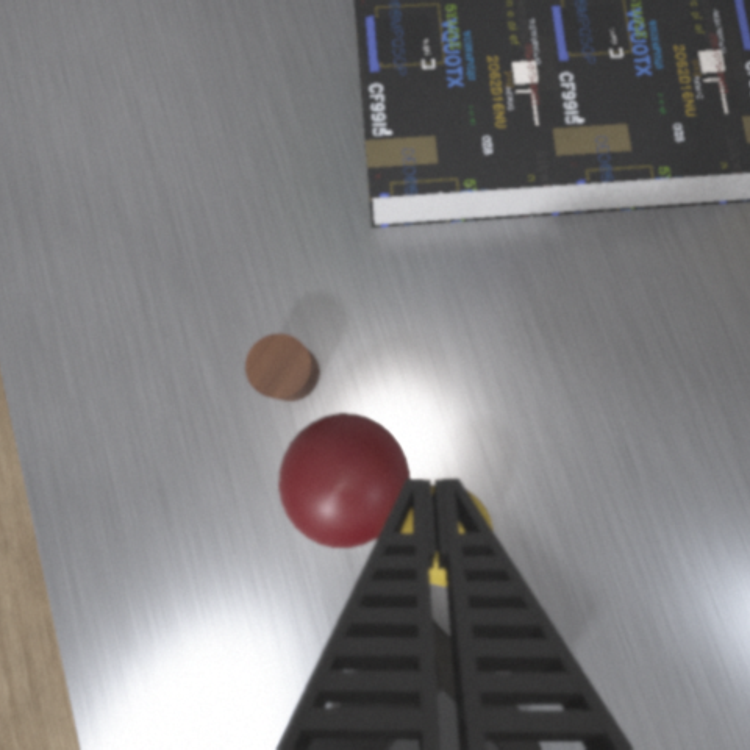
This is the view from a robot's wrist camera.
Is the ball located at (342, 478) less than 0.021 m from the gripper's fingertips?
No.
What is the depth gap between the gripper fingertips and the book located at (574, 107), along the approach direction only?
To be level with the book located at (574, 107), the gripper must still advance 0.175 m.
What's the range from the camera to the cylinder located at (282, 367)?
The distance between the camera and the cylinder located at (282, 367) comes out to 0.186 m.
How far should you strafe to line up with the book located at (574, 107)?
The lateral shift required before the jaws line up with the book located at (574, 107) is 0.076 m right.
